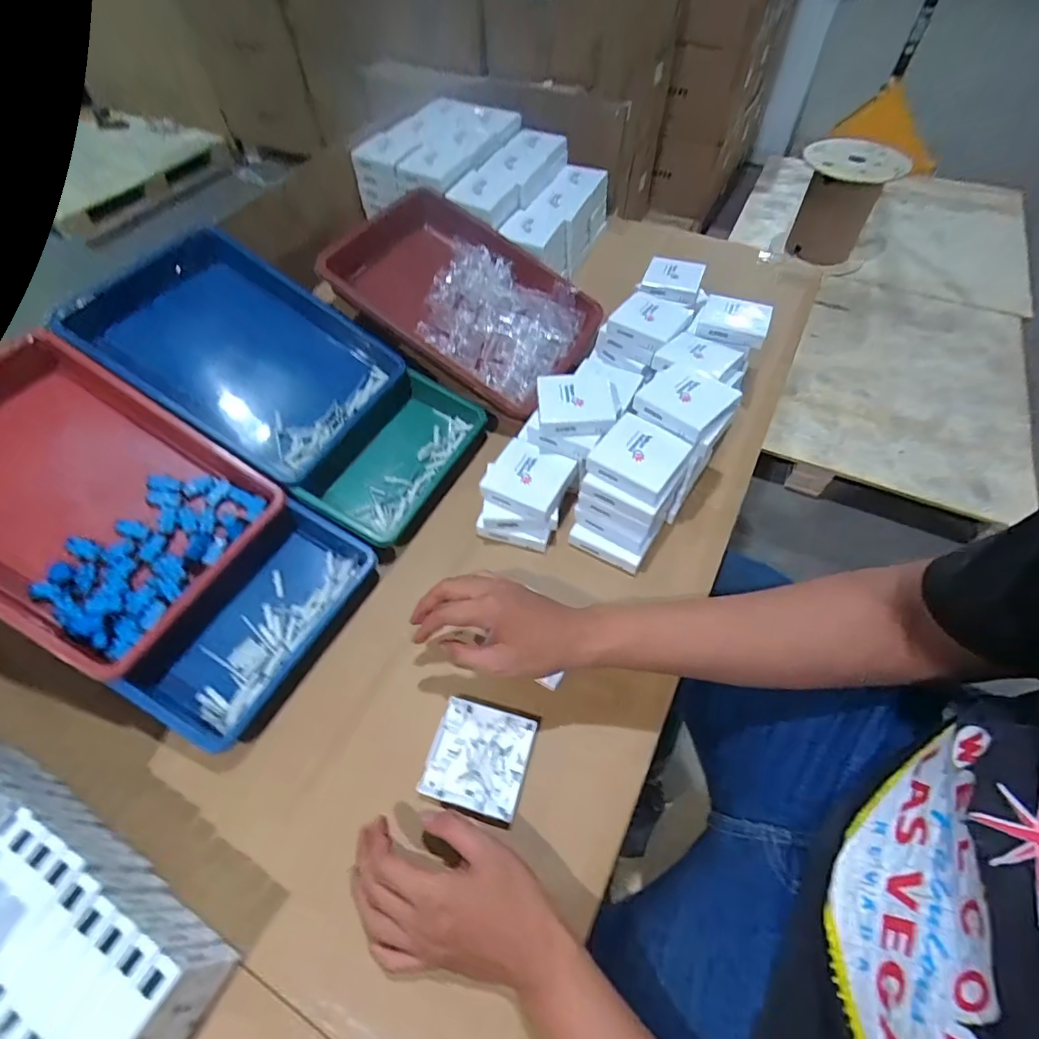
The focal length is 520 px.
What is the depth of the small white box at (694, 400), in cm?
57.6
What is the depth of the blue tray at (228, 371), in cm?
62.8
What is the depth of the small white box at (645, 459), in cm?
55.4
